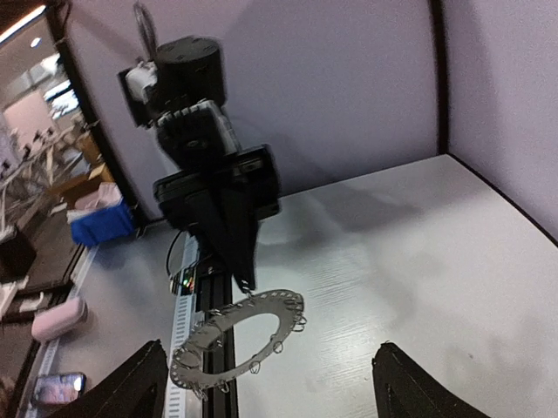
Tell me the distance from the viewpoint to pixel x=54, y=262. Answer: Approximately 2.406 meters.
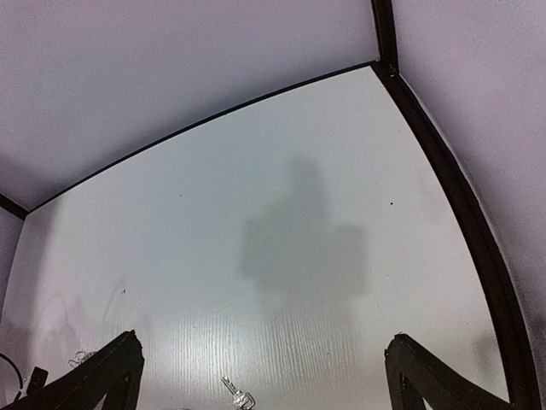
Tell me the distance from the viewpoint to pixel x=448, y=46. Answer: Approximately 0.284 meters.
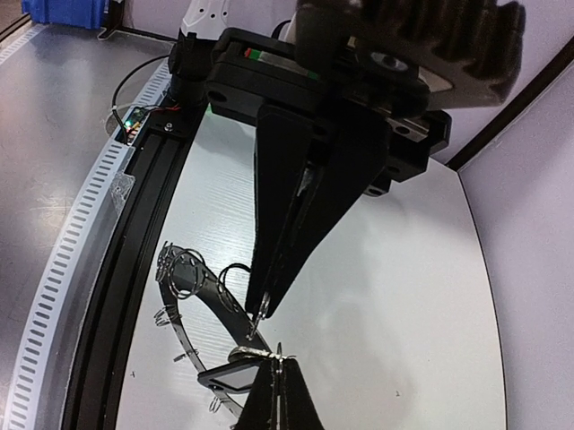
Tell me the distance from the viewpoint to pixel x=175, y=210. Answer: Approximately 0.402 meters.
